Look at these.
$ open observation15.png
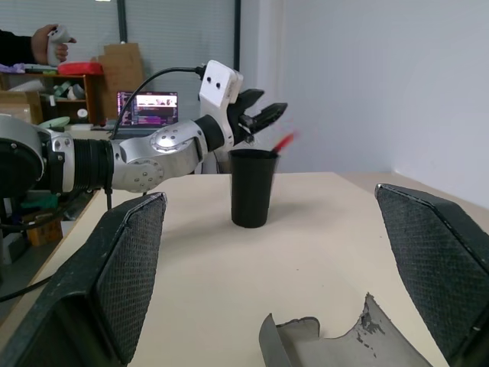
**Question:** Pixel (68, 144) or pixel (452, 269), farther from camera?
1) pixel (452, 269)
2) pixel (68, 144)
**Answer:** 2) pixel (68, 144)

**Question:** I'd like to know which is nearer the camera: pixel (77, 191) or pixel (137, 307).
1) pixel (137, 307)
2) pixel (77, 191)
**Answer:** 1) pixel (137, 307)

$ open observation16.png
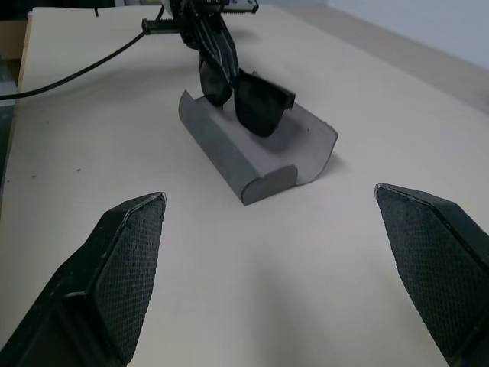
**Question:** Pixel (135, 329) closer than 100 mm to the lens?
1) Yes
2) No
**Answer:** 1) Yes

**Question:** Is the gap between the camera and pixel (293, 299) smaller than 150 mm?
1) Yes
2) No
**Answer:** 2) No

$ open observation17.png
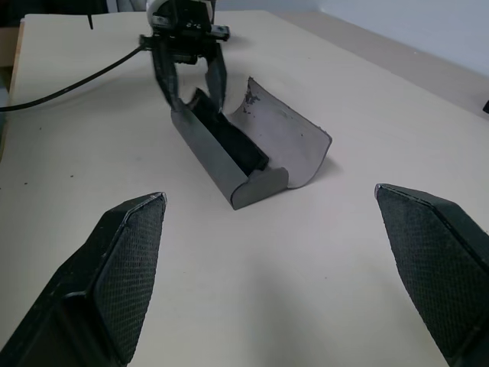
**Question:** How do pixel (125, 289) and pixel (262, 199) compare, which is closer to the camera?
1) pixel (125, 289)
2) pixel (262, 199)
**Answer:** 1) pixel (125, 289)

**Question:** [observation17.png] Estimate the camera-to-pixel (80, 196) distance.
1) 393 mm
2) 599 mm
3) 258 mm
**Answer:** 3) 258 mm

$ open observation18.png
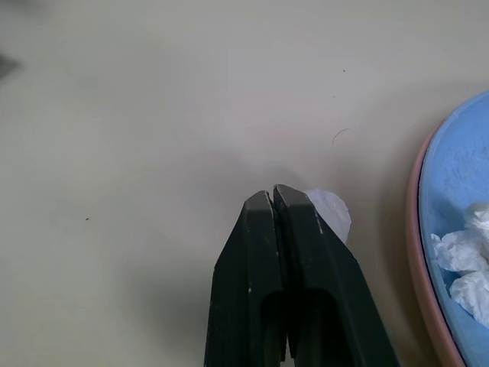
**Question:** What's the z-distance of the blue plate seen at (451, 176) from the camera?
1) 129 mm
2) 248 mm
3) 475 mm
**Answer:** 1) 129 mm

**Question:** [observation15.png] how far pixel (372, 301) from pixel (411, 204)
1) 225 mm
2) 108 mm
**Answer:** 1) 225 mm

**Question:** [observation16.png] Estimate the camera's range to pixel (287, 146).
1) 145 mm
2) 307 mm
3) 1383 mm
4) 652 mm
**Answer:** 2) 307 mm

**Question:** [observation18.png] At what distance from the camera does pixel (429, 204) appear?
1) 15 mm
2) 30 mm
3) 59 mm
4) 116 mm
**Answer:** 4) 116 mm

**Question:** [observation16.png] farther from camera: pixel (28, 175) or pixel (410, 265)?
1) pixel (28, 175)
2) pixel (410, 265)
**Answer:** 1) pixel (28, 175)

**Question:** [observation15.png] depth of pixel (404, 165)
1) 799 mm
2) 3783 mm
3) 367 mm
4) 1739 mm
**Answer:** 1) 799 mm

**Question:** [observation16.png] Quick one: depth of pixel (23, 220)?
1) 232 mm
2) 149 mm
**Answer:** 1) 232 mm

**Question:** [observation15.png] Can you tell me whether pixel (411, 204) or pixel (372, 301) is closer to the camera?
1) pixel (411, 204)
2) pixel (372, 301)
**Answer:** 1) pixel (411, 204)

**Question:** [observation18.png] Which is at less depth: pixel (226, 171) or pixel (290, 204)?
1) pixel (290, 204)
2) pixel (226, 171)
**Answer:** 1) pixel (290, 204)

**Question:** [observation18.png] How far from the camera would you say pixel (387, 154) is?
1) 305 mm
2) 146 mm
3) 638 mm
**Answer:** 2) 146 mm

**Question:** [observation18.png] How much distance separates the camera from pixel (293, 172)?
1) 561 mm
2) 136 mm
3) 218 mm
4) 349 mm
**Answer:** 2) 136 mm

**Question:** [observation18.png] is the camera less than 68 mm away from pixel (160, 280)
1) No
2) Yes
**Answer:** 1) No

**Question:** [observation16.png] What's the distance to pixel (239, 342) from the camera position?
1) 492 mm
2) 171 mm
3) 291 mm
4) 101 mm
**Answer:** 2) 171 mm

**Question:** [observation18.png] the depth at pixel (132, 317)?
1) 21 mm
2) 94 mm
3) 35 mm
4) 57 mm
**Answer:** 2) 94 mm

